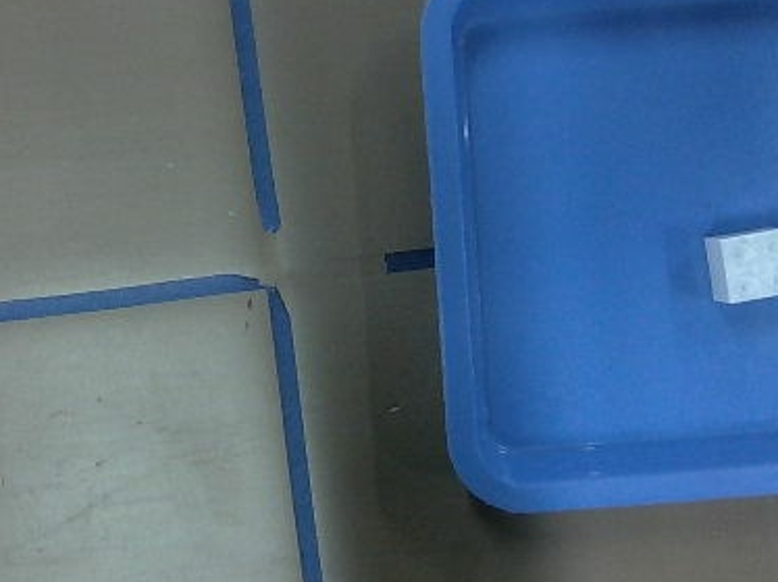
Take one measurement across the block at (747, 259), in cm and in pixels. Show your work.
Real size ≈ 3.2 cm
Edge pixels: (744, 234), (754, 299)
Size in pixels = √((754 − 744)² + (299 − 234)²) = 66 px
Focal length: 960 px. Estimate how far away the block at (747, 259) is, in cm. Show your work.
Depth = focal length × real size / size in pixels = 960 × 3.2 / 66 = 46.5 cm
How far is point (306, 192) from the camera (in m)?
0.484
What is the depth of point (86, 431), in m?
0.492
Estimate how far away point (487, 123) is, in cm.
48.0
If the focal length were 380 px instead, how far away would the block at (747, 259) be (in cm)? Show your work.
Depth = focal length × real size / size in pixels = 380 × 3.2 / 66 = 18.4 cm
